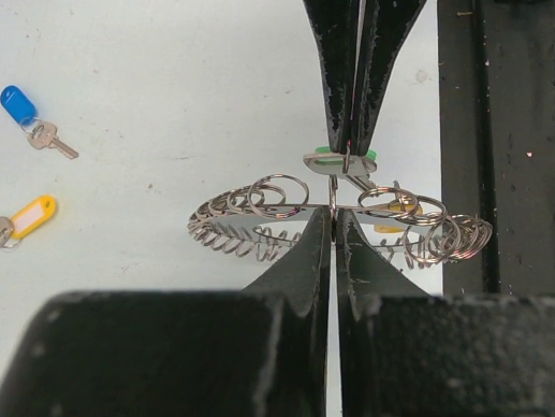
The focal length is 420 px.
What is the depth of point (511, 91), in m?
0.370
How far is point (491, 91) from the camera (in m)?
0.372
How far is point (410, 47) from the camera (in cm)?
39.4
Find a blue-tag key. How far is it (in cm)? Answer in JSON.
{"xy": [16, 104], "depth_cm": 38.4}
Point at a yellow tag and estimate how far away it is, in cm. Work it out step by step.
Position in the image: (32, 215)
Opposite edges: (14, 230), (54, 200)
Size in pixels = √((54 - 14)² + (230 - 200)²) = 50 px
Real size ≈ 4.2 cm
Depth = focal length · real size / size in pixels = 420 · 4.2 / 50 = 35.3 cm
